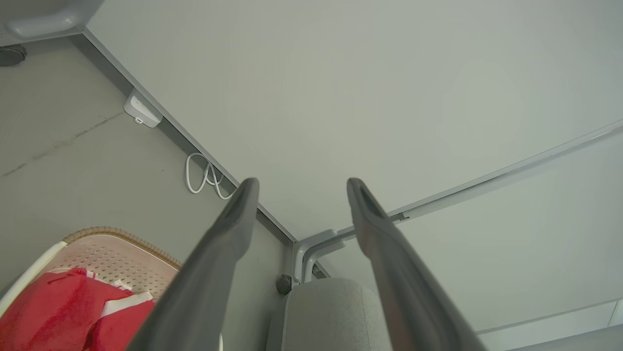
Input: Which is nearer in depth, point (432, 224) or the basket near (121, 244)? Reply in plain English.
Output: That would be the basket near (121, 244).
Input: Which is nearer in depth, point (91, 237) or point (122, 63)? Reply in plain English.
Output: That would be point (91, 237).
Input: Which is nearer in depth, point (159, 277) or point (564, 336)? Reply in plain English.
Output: That would be point (159, 277).
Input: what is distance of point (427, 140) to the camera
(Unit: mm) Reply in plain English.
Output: Estimated at 689 millimetres.
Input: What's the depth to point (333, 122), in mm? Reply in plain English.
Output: Around 668 millimetres.
